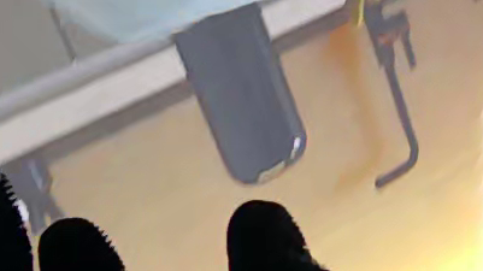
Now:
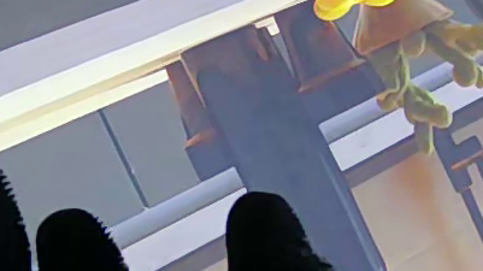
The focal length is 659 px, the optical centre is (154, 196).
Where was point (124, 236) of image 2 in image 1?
[51, 90]
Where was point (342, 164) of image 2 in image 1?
[273, 32]
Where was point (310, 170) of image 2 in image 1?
[240, 34]
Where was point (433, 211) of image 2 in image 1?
[355, 82]
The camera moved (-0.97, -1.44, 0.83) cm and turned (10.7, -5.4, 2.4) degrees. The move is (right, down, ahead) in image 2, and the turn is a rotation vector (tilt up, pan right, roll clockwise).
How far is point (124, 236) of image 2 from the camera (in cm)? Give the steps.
Same point in image 1: (51, 90)
Lens distortion: small
Corrected for the turn = (51, 90) rotated by (-10.7, 5.4, -2.4) degrees = (113, 217)
Shift in y = 217 - 236 = -19 px
Pixels from centre = 217 - 196 = 21 px
Depth = (focal length · move down - pixels from centre · move ahead) / shift = (659 · (-1.44) - 21 · 0.83) / (-19) = (-948.96 - 17.43) / (-19) = -966.39 / (-19) = 50.9 cm
